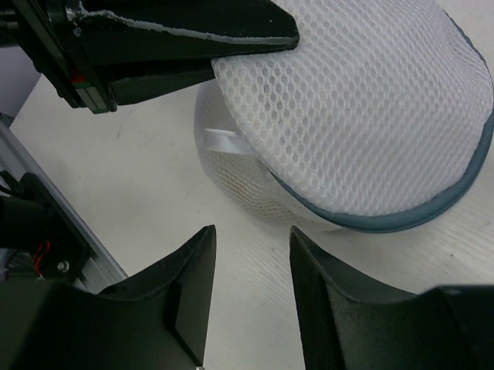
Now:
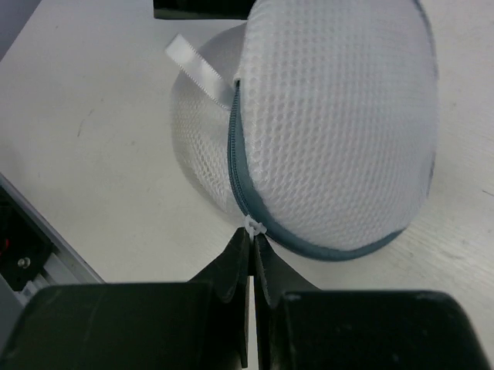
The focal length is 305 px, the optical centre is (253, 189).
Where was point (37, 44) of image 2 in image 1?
hidden
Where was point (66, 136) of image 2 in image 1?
[107, 137]
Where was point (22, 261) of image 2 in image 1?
[62, 265]
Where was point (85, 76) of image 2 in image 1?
hidden
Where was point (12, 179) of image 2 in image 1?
[56, 180]
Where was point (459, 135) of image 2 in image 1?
out of view
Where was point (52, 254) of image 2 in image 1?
[90, 259]
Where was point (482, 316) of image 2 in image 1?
out of view
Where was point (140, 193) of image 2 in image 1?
[178, 199]
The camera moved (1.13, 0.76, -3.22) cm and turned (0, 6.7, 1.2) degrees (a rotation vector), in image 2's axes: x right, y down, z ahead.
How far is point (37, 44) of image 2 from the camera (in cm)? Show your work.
Same point in image 1: hidden, so can't triangulate
Estimated depth ≈ 49.1 cm
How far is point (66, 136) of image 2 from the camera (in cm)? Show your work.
Same point in image 1: (107, 137)
Lens distortion: small
Corrected for the turn = (107, 137) rotated by (0, -6.7, -1.2) degrees = (59, 137)
Disparity in x = 59 - 66 = -7 px, too small to triangulate
Estimated depth ≈ 41.6 cm
